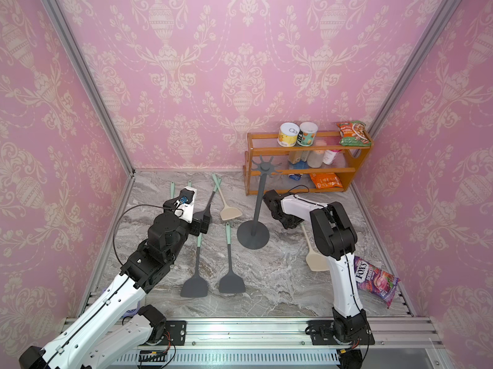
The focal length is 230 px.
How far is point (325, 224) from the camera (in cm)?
60.3
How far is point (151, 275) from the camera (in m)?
0.489
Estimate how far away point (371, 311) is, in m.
0.798
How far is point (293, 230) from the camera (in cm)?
99.6
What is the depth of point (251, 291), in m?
0.840
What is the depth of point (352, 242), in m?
0.605
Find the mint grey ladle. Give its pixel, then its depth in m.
(196, 286), 0.855 m
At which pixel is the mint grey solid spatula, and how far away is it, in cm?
(233, 283), 83.5 cm
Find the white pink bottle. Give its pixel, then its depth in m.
(330, 154), 0.985 m
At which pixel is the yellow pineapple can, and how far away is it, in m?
(287, 137), 0.877 m
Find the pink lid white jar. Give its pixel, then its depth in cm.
(315, 158), 101.0 cm
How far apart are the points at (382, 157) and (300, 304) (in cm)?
72.6
